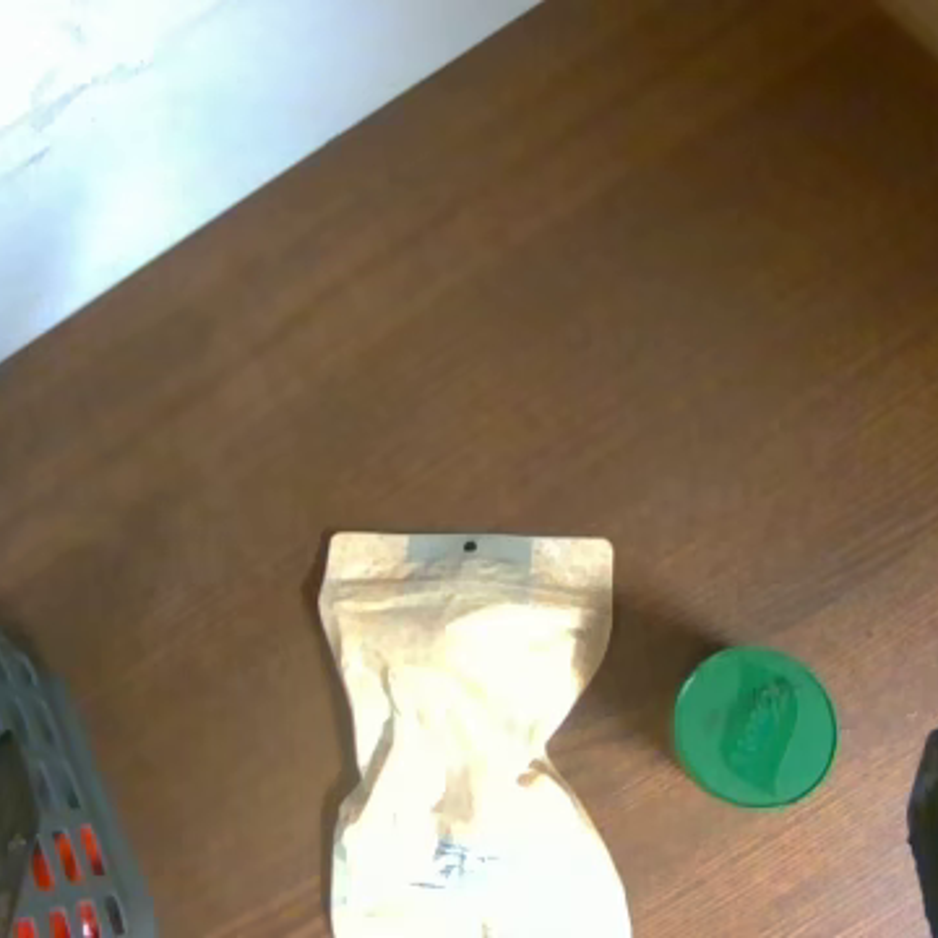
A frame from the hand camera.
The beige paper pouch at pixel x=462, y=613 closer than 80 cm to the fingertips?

Yes.

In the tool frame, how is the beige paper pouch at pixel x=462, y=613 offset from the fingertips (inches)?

0.4 in to the left; 6.9 in down; 11.4 in forward.

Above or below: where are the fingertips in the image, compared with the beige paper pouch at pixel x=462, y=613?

Below.

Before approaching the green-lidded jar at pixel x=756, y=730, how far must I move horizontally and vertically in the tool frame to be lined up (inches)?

4.4 in to the right; 6.8 in down.

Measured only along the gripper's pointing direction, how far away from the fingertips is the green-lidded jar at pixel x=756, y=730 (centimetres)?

Approx. 20.0 cm.

